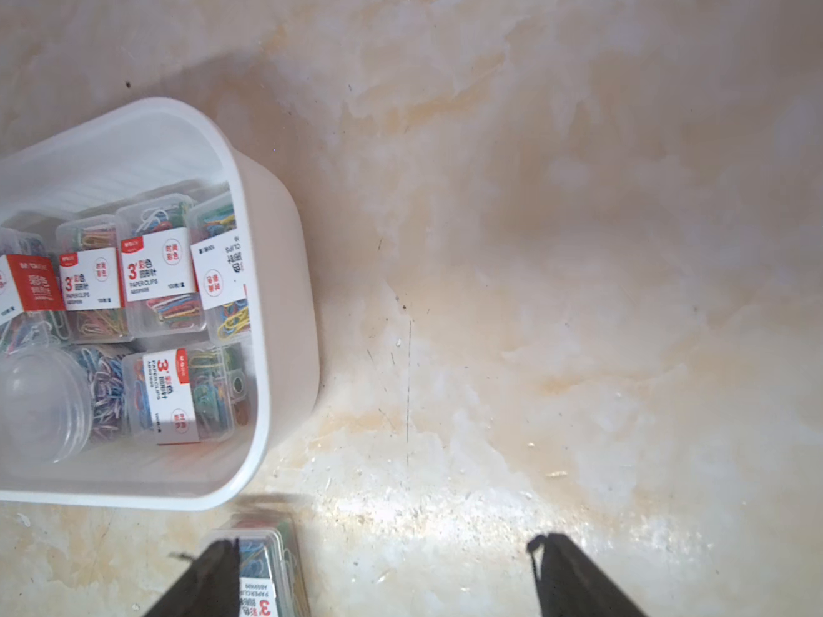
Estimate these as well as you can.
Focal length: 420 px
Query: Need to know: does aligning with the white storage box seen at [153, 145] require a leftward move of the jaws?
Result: Yes.
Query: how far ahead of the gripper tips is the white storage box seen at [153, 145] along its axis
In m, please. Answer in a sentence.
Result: Along the gripper's pointing direction, the white storage box seen at [153, 145] lies ahead of the fingertips by 0.153 m.
